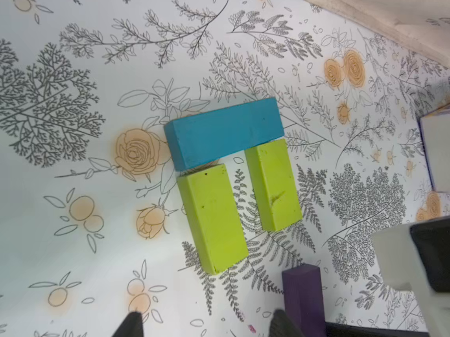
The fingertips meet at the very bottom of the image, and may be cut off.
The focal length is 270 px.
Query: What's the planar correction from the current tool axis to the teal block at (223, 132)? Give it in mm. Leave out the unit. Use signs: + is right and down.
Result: [14, -32]
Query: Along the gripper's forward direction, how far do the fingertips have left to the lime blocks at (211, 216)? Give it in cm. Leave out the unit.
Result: 7.2
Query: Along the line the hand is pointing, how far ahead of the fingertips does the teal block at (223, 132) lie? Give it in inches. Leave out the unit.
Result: 4.1
